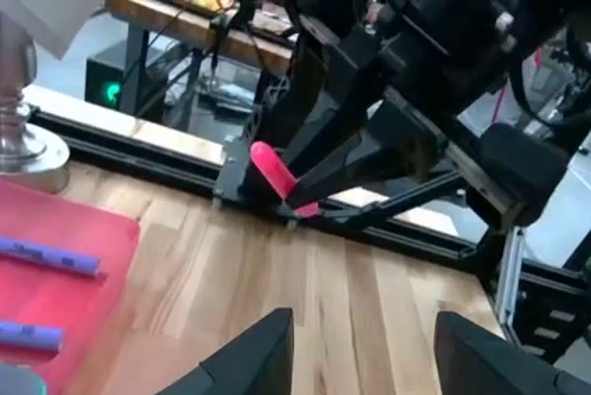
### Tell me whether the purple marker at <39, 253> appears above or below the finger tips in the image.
above

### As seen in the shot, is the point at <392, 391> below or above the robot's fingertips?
below

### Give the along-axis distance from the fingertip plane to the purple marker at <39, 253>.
29.9 cm

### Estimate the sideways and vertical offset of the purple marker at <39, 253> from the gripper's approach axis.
28.5 cm left, 8.6 cm down

